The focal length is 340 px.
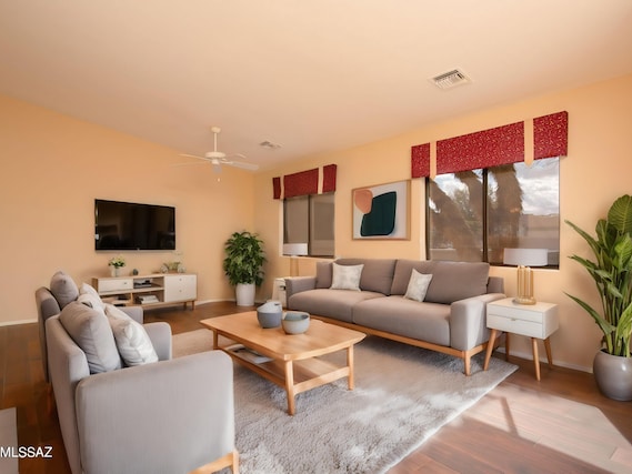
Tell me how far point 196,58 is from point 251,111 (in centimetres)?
105

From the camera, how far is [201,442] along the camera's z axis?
58.2 inches

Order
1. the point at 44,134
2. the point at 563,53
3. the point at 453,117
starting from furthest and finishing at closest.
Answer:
the point at 44,134
the point at 453,117
the point at 563,53

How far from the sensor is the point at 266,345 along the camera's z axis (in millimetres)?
2388

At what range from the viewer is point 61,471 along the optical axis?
66.1 inches

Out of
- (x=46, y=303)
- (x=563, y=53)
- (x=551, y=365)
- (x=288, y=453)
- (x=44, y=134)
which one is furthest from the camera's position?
(x=44, y=134)

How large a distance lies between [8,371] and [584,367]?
16.8ft

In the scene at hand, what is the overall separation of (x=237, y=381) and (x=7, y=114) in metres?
4.84

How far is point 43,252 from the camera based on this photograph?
4.70 meters

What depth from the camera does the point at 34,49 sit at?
10.8 feet

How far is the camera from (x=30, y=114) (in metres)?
4.63

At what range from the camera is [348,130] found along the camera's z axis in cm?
447

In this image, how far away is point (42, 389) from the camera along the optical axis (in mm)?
2587

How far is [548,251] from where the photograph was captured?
334 centimetres

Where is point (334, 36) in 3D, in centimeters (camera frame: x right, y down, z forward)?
(15, -157, 263)

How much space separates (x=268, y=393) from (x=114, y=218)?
4.18m

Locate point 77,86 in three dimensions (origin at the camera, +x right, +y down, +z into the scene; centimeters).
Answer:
(-285, -180, 396)

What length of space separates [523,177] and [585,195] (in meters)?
0.62

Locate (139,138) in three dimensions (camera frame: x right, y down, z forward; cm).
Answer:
(-295, -165, 555)

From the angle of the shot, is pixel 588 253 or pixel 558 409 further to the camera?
pixel 588 253

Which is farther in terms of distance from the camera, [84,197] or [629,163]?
[84,197]

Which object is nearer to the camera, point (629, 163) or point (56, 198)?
point (629, 163)

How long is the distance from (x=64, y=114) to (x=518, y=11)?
18.7ft
